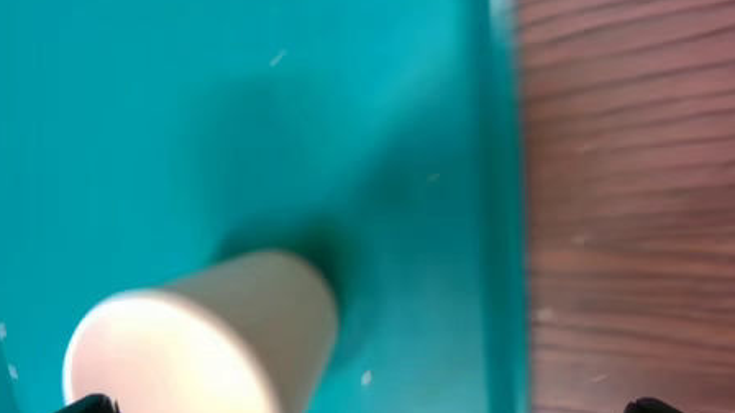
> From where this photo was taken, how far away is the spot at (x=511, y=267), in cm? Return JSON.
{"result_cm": 19.6}
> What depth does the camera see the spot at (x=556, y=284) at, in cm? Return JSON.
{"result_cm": 20.9}
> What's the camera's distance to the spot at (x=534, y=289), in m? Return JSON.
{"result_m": 0.212}
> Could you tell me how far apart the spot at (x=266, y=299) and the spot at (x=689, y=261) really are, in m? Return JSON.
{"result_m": 0.155}
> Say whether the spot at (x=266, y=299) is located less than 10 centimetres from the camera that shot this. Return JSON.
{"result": false}
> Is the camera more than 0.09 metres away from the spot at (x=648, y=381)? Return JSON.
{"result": true}
